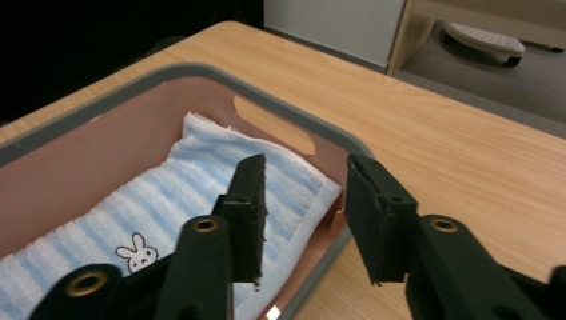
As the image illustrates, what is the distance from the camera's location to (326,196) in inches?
7.89

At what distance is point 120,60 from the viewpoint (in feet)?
4.392

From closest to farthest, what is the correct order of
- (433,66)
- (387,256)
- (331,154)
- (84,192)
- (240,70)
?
(387,256) < (331,154) < (84,192) < (240,70) < (433,66)

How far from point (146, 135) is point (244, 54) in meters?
0.229

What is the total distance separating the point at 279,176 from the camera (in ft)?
0.716

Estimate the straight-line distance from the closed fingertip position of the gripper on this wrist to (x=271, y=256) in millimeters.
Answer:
101

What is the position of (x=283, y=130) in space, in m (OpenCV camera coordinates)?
(0.001, -0.031, 0.307)

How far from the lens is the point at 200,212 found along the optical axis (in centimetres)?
21.4

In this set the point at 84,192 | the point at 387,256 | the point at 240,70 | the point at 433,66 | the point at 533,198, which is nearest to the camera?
the point at 387,256

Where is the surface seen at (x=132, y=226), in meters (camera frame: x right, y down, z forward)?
(-0.107, 0.048, 0.207)

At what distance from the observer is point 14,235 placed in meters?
0.198

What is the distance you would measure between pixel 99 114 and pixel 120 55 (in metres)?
1.352

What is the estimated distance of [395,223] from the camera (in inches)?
2.83

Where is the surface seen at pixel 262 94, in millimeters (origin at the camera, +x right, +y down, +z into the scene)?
(-14, -47, 209)

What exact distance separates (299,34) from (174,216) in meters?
1.436

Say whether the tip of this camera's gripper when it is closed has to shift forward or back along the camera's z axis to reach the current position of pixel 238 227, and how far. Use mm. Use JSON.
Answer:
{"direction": "back", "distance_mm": 39}

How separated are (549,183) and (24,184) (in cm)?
41.7

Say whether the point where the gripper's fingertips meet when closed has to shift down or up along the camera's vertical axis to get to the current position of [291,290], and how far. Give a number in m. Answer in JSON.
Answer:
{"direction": "down", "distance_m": 0.082}

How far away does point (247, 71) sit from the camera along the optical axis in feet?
1.281

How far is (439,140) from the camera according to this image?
0.975ft

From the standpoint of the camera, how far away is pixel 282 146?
0.735 ft

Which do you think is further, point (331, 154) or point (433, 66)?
point (433, 66)

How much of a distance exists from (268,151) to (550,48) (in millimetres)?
2058

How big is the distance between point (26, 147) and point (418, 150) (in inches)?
12.45

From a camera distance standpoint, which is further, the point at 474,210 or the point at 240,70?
the point at 240,70

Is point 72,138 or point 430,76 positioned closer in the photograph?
point 72,138

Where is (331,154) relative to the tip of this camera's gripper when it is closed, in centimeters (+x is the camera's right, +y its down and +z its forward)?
(2.3, -1.0, 7.6)
